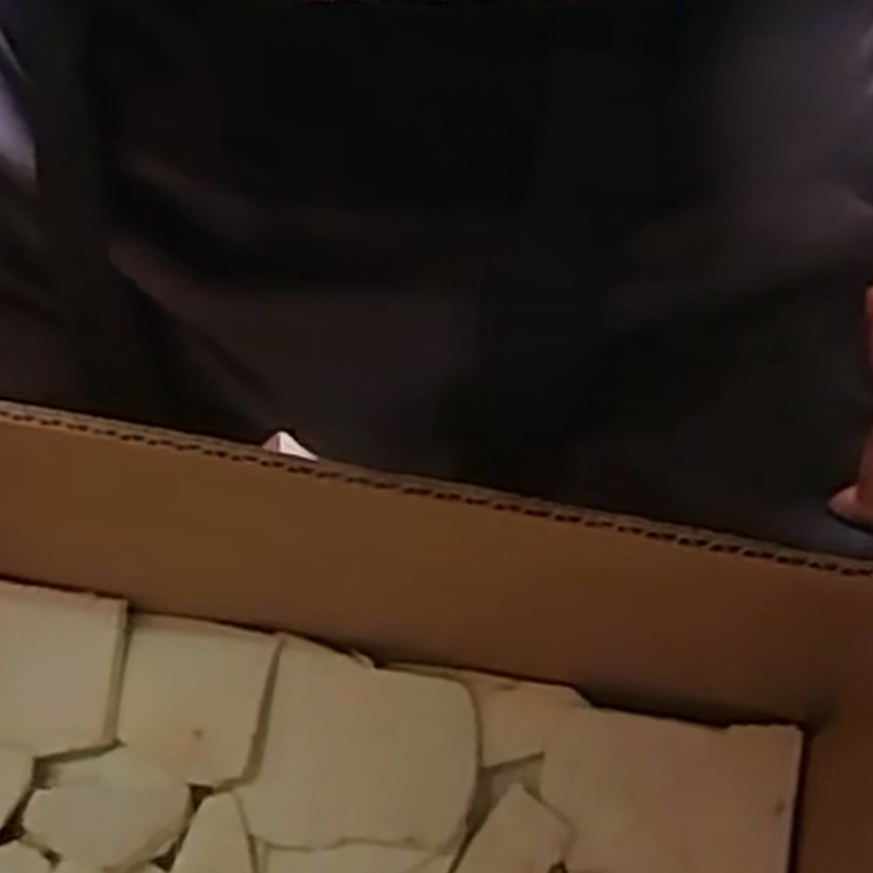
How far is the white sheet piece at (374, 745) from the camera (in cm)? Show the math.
Endpoints: (242, 788), (476, 788)
True size ≈ 6.9 cm
Apparent size = 476 - 242 = 234 px
Focal length ≈ 1160 px
Depth = focal length · true size / apparent size = 1160 · 6.9 / 234 = 34.2 cm
